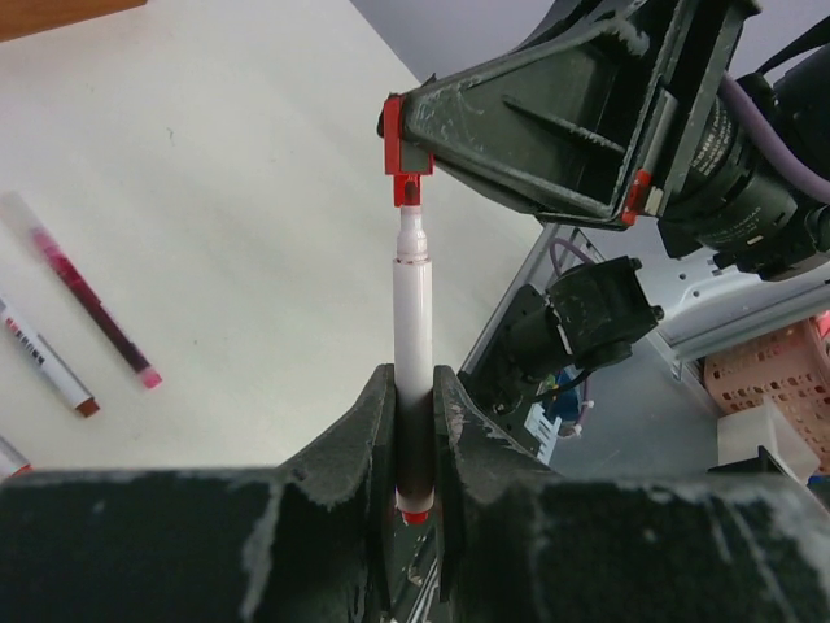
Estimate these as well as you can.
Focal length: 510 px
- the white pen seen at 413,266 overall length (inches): 3.0
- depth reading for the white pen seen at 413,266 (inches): 4.2
